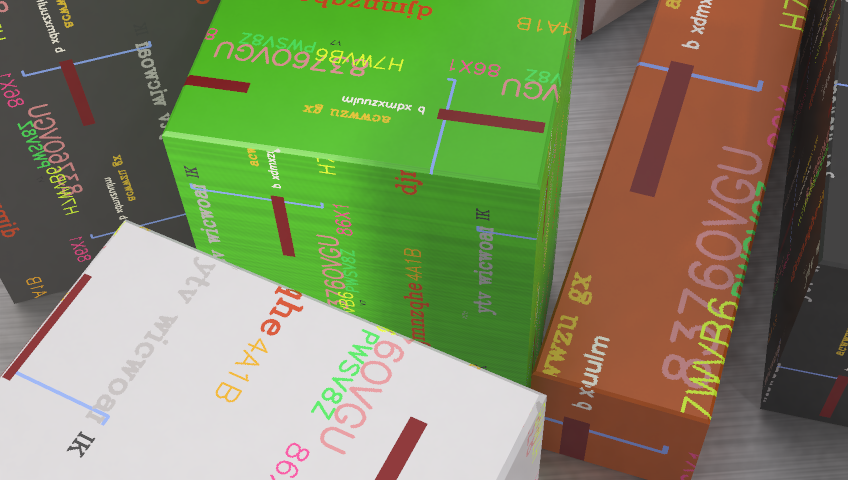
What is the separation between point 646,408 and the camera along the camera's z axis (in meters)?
0.30

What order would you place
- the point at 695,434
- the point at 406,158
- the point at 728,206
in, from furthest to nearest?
1. the point at 728,206
2. the point at 695,434
3. the point at 406,158

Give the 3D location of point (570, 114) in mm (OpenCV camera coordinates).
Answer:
(49, -42, 411)

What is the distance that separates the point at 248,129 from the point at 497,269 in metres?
0.06

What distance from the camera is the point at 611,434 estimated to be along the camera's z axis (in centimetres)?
31.8

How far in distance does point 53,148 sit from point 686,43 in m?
0.19

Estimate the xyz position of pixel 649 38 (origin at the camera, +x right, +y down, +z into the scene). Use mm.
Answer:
(69, -61, 375)

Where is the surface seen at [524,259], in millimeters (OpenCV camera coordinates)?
(21, 4, 256)

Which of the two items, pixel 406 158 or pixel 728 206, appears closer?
pixel 406 158

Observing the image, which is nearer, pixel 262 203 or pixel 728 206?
pixel 262 203

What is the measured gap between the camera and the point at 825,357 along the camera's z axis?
315mm

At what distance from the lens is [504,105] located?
24.9 cm

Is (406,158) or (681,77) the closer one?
(406,158)

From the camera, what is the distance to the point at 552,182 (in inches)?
11.02

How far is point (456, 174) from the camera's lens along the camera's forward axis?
239mm

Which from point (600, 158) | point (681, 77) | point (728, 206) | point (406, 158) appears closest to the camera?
point (406, 158)

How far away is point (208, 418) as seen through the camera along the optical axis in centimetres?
15.9

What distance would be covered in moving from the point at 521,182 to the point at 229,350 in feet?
0.29

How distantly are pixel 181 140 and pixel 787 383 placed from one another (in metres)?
0.18

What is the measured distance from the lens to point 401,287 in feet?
0.90

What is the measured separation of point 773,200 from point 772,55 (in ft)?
0.15

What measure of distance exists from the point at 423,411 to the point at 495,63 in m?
0.11

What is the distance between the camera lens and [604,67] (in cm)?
42.3
